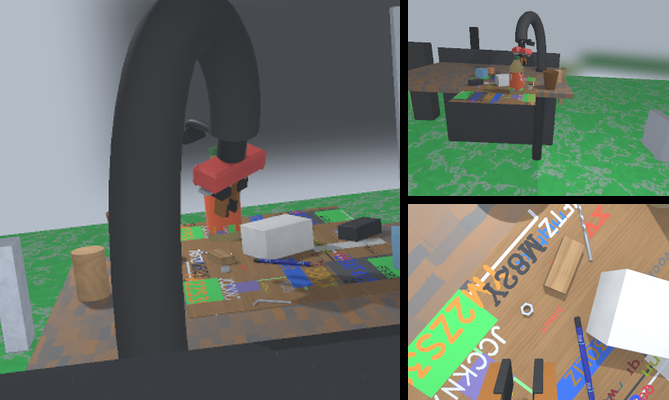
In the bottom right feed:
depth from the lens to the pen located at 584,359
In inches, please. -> Roughly 8.6 inches.
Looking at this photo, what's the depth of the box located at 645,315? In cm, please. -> Roughly 17.3 centimetres.
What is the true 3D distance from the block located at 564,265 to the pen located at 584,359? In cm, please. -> About 11.2 centimetres, straight-line.
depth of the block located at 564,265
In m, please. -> Close to 0.197 metres.
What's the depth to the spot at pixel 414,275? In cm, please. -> About 19.3 centimetres.
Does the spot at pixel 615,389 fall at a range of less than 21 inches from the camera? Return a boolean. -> True
